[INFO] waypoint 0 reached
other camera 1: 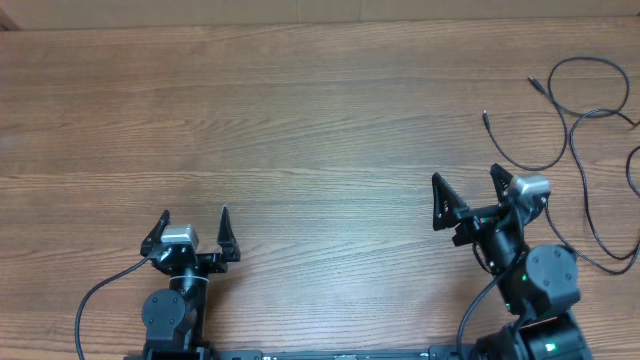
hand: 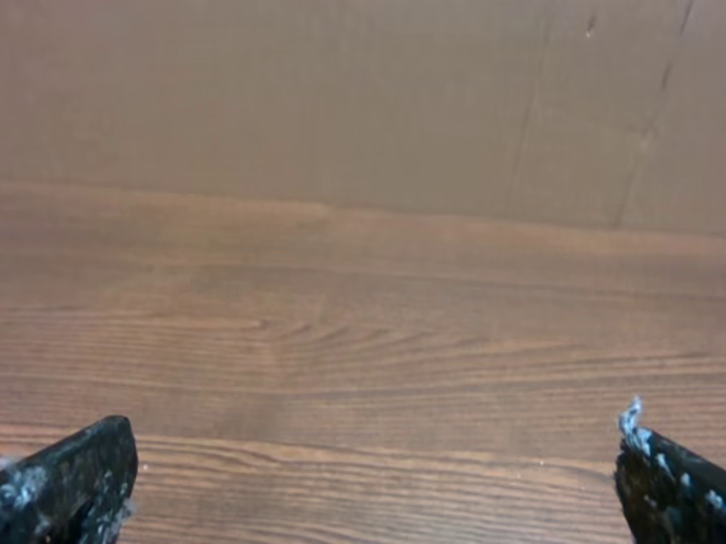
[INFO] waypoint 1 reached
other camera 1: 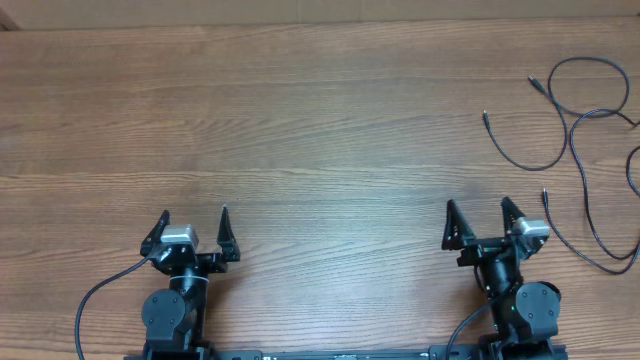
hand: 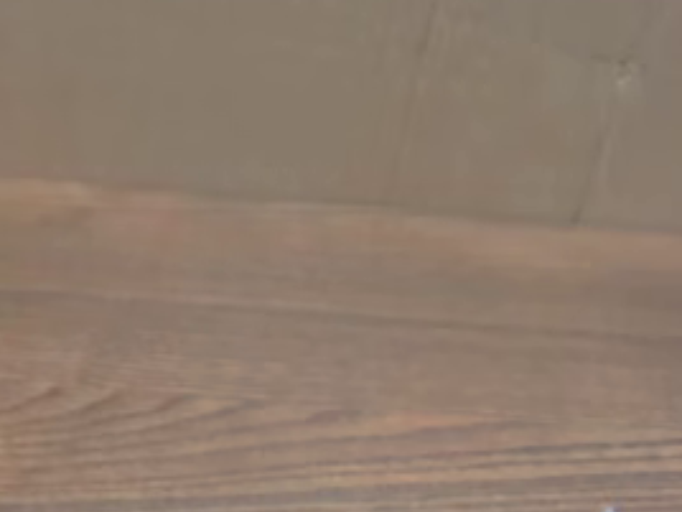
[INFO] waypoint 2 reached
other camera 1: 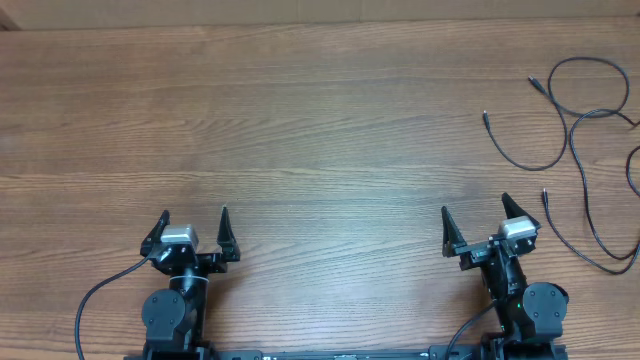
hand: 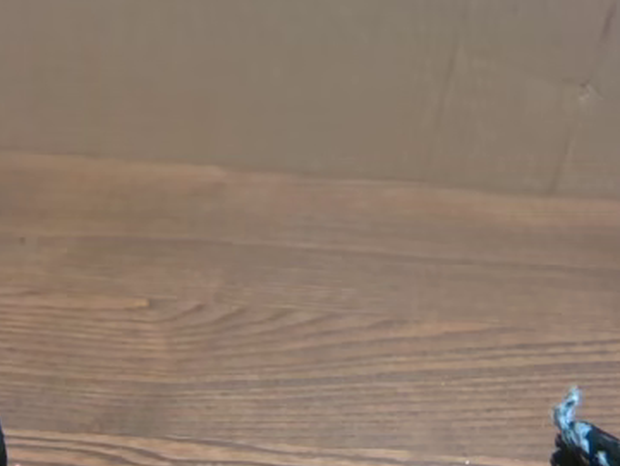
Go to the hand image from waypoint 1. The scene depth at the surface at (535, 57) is 617 mm.
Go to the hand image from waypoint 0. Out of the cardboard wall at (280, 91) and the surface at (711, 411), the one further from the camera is the cardboard wall at (280, 91).
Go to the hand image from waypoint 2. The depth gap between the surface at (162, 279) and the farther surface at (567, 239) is 126 mm.
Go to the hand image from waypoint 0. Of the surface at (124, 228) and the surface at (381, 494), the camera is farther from the surface at (124, 228).
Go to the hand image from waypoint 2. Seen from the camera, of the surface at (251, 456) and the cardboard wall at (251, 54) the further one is the cardboard wall at (251, 54).
